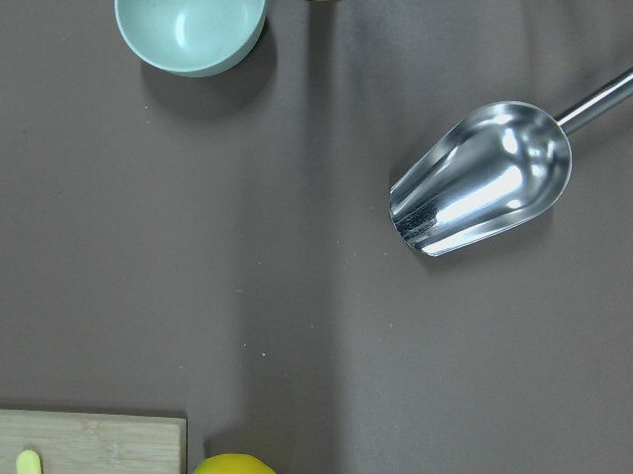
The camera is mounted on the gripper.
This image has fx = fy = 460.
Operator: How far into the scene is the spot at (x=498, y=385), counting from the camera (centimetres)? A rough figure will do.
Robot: Close to 40 cm.
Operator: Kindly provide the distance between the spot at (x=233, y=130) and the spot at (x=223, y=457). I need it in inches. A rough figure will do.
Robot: It comes to 12 in.
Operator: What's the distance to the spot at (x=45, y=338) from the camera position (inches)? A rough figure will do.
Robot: Somewhere near 18 in.
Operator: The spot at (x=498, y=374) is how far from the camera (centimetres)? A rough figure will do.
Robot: About 40 cm.
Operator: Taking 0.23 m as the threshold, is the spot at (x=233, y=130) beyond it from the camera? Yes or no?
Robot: Yes
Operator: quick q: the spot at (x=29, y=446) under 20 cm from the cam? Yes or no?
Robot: No
